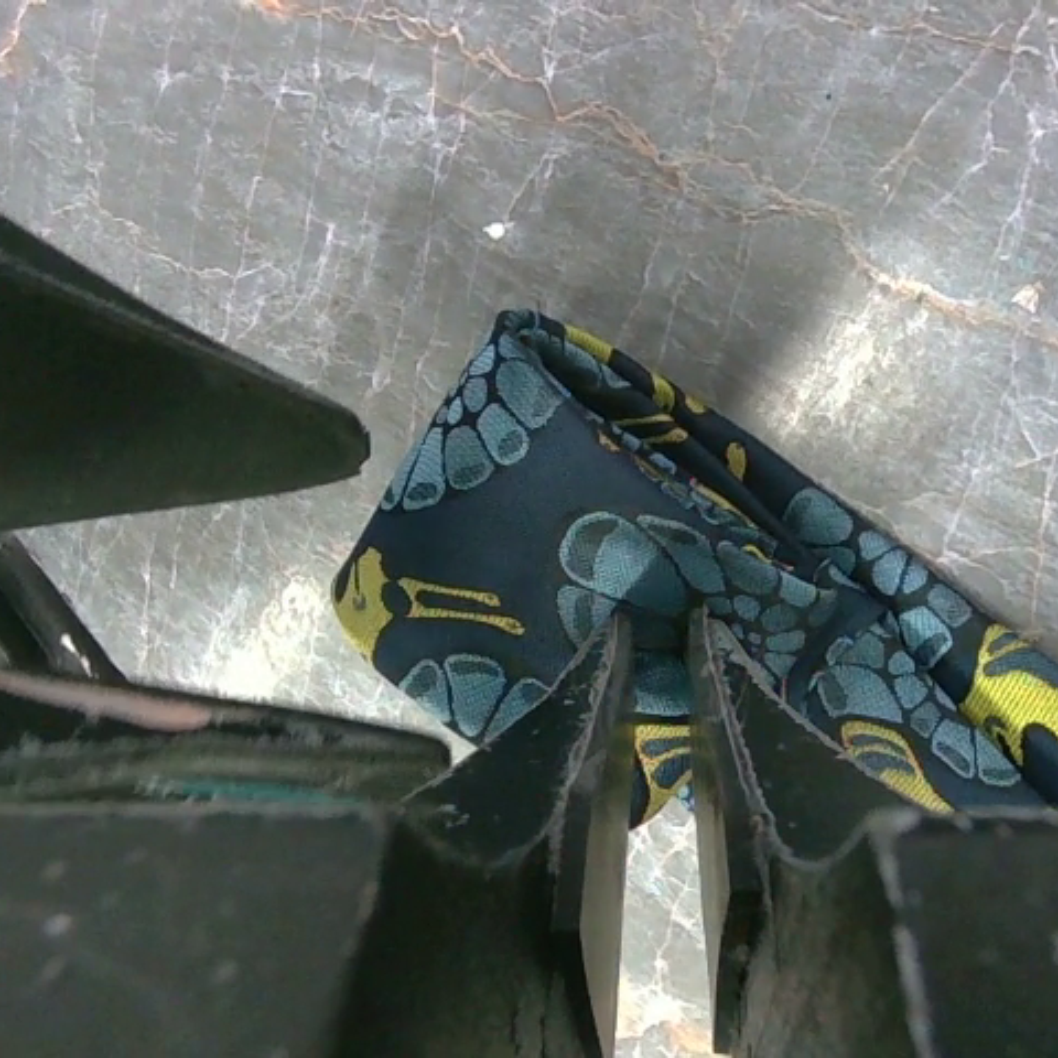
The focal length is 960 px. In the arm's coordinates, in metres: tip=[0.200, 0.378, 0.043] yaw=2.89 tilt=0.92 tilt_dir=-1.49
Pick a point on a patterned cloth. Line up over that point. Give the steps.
Patterned cloth: pixel (589, 497)
Spot straight below the gripper: (661, 639)
Gap right in the picture: about -0.007 m
Gap up in the picture: about 0.022 m
Picture right, in the arm's axes = (cos(yaw), sin(yaw)) = (cos(2.89), sin(2.89)) = (-0.969, 0.249)
Picture up, in the arm's axes = (-sin(yaw), cos(yaw)) = (-0.249, -0.969)
Move = gap right * picture right + gap up * picture up = -0.007 * (-0.969, 0.249) + 0.022 * (-0.249, -0.969) = (0.001, -0.023) m
New position = tip + move = (0.200, 0.378) + (0.001, -0.023) = (0.201, 0.355) m
Length of the move = sqrt(0.001^2 + (-0.023)^2) = 0.023 m
Lined up to begin with (within 0.02 m)? 0.023 >= 0.02, so no
